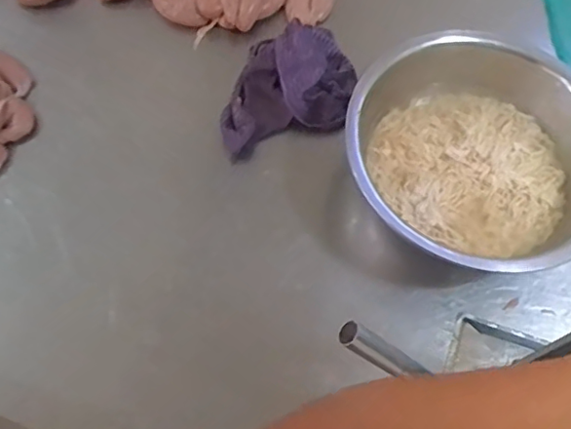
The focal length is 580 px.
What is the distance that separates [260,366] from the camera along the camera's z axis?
65.9 cm

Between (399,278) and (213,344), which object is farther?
(399,278)

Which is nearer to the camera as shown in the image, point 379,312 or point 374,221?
point 379,312

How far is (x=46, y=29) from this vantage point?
91.5 centimetres

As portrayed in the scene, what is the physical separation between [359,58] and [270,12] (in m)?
0.162

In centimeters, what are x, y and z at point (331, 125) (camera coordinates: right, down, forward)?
(6.5, -12.6, 82.0)

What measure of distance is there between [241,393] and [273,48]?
1.579 feet

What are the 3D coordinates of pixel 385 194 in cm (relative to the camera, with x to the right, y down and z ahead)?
(12.7, -2.5, 74.0)

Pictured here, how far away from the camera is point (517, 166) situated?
30.23 inches

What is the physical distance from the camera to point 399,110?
0.802m

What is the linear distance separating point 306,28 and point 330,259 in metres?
0.345

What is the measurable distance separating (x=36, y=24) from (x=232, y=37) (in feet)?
0.998

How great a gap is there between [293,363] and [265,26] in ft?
1.646

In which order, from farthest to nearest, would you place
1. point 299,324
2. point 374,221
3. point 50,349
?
point 374,221 > point 50,349 > point 299,324

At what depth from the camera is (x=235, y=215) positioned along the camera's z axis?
77.5 cm

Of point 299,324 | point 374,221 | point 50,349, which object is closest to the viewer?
point 299,324

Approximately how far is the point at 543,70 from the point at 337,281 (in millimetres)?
369

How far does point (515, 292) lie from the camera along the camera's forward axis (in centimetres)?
73.7

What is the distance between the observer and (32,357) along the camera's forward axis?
748mm

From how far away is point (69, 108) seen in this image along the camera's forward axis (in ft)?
2.879

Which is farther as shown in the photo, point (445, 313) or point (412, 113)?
point (412, 113)

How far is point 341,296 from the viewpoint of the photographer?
70.7 cm

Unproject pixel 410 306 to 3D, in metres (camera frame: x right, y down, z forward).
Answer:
(0.156, 0.115, 0.725)
